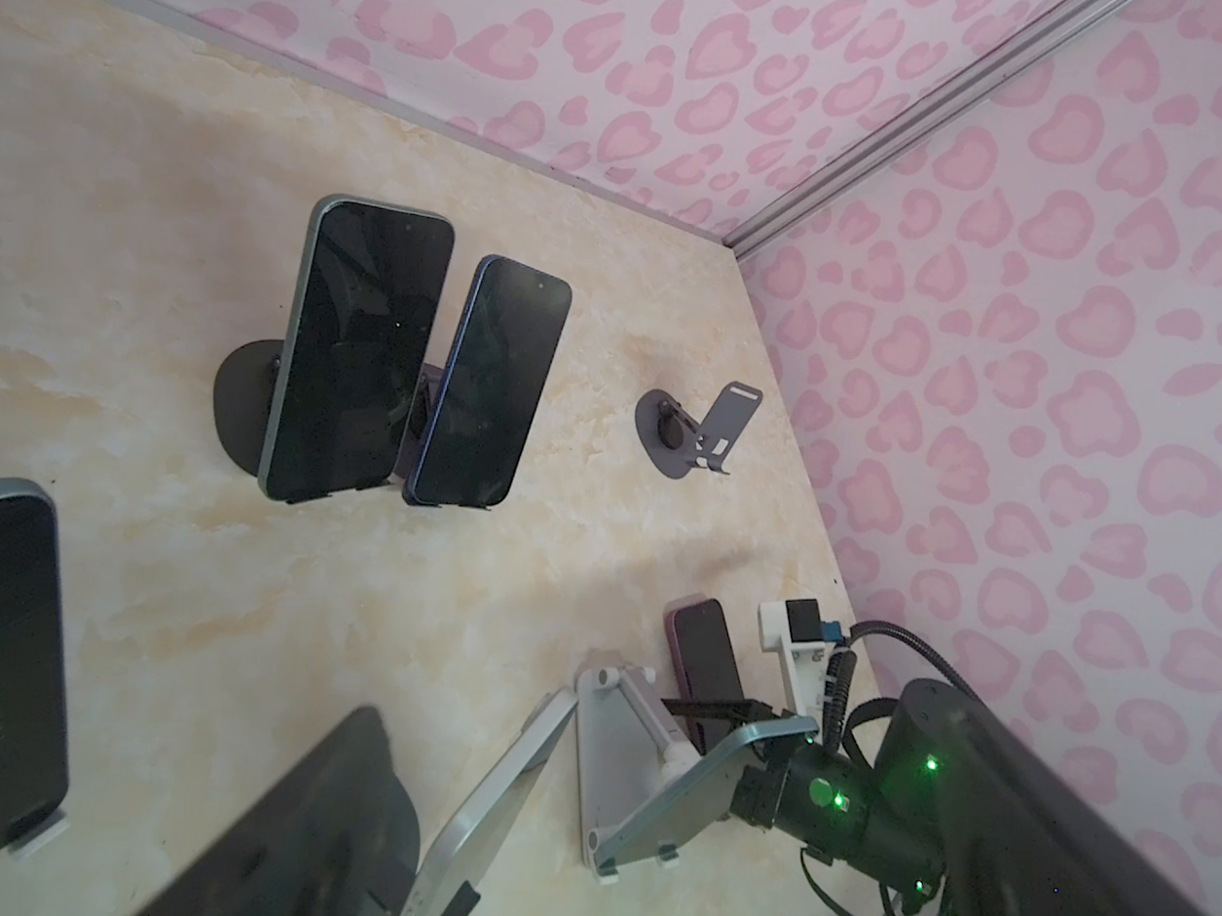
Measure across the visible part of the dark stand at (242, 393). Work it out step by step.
Actual size ≈ 6.5 cm
Edges: (230, 459), (253, 340)
Apparent size = √((253 - 230)² + (459 - 340)²) = 121 px
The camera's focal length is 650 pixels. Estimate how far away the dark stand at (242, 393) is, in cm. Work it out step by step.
Depth = focal length × actual size / apparent size = 650 × 6.5 / 121 = 34.9 cm
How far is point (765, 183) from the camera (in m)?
0.857
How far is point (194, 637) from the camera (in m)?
0.303
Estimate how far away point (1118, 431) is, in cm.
69.0
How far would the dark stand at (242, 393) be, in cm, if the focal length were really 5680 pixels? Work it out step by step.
Depth = focal length × actual size / apparent size = 5680 × 6.5 / 121 = 305.1 cm
